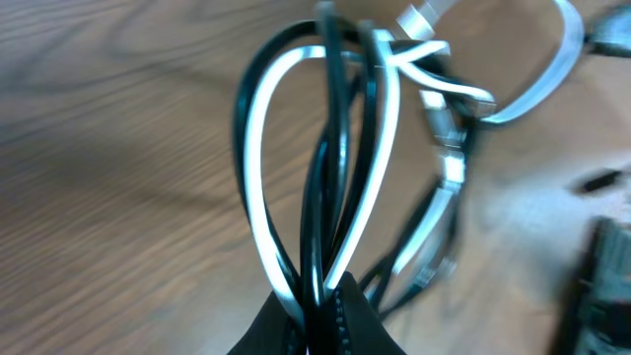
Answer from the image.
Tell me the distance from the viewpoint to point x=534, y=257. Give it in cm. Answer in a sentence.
In camera coordinates, point x=534, y=257 has a depth of 47.0 cm.
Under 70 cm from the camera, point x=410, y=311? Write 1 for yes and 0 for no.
1
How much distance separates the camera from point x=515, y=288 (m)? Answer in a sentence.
The z-distance from the camera to point x=515, y=288 is 0.436 m.
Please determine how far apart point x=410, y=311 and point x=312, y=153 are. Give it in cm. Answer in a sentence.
The vector from point x=410, y=311 to point x=312, y=153 has a length of 21.5 cm.
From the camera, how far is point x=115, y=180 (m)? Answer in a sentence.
Point x=115, y=180 sits 0.296 m from the camera.
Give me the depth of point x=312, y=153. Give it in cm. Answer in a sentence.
The camera is separated from point x=312, y=153 by 38.6 cm.
